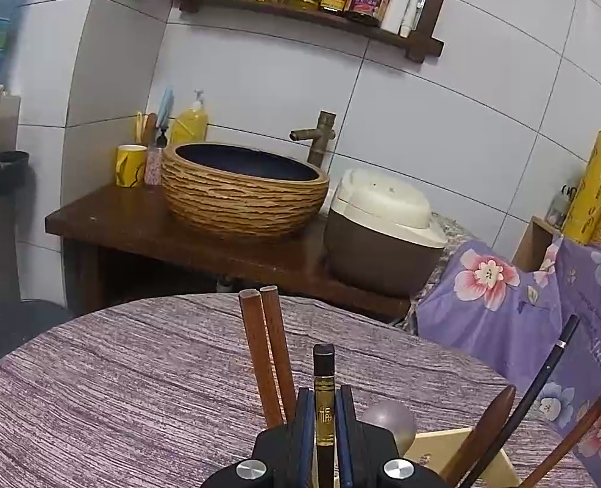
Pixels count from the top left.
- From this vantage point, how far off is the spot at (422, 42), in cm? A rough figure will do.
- Its depth is about 88 centimeters.
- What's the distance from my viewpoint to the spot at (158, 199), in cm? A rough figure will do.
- Close to 89 centimeters.
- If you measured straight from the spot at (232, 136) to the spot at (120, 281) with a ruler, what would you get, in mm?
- Somewhere around 517 millimeters.
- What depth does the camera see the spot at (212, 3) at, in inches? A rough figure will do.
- It's roughly 34 inches from the lens.
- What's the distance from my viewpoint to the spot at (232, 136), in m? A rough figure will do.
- 1.06 meters from the camera.
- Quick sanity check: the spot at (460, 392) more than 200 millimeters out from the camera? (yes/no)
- Yes.
